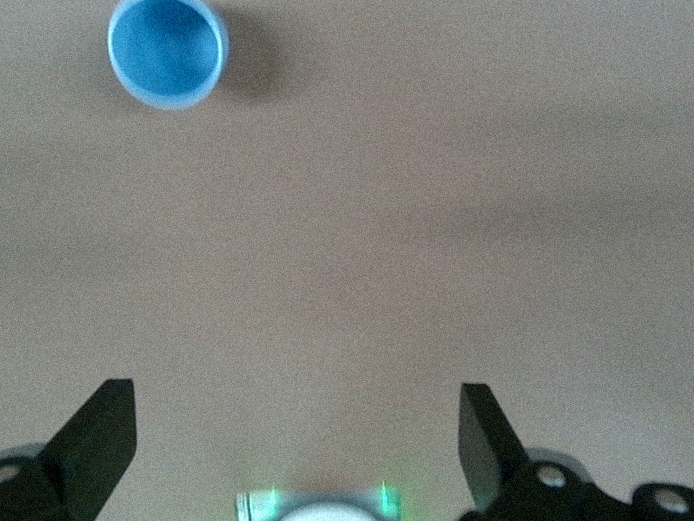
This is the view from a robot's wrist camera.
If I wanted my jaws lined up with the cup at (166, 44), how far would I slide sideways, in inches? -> Left by 5.3 inches
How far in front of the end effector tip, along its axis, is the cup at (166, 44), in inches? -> Roughly 12.9 inches
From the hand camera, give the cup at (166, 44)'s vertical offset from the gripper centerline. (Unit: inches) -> Up by 5.9 inches
